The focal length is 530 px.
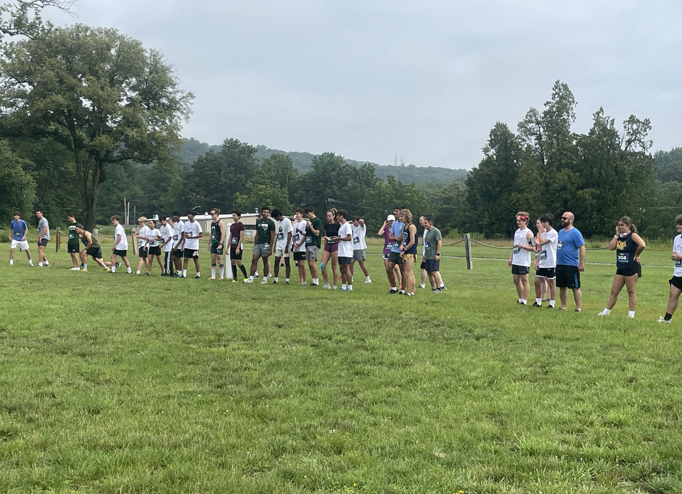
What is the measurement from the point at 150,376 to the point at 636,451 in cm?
406

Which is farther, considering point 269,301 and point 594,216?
point 594,216

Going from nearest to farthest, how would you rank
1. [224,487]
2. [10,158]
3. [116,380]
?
1. [224,487]
2. [116,380]
3. [10,158]

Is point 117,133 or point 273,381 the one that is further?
point 117,133

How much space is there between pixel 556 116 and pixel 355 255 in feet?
191

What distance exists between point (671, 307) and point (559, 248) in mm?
1886

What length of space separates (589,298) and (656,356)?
5851mm

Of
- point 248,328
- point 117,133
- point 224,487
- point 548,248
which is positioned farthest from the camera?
point 117,133

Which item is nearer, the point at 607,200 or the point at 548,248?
the point at 548,248

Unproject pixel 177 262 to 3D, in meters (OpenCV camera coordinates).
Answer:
(-4.75, 0.46, 15.46)

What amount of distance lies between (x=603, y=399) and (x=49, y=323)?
703 centimetres

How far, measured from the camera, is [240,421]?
390 cm

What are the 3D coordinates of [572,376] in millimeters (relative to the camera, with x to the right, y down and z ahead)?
(2226, 1243, 5109)

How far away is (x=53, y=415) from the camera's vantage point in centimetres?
397

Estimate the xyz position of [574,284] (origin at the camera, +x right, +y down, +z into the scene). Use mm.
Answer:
(3962, 633, 9023)

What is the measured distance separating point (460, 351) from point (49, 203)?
76.0 meters

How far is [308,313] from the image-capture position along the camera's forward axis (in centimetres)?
890

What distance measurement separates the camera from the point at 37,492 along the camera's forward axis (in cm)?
286

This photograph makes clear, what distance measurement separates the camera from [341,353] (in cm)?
609

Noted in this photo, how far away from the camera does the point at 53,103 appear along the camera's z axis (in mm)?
40219

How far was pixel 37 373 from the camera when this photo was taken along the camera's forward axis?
5059 mm

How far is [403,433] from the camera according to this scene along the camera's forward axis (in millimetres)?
3682

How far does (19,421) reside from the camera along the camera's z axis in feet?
12.6
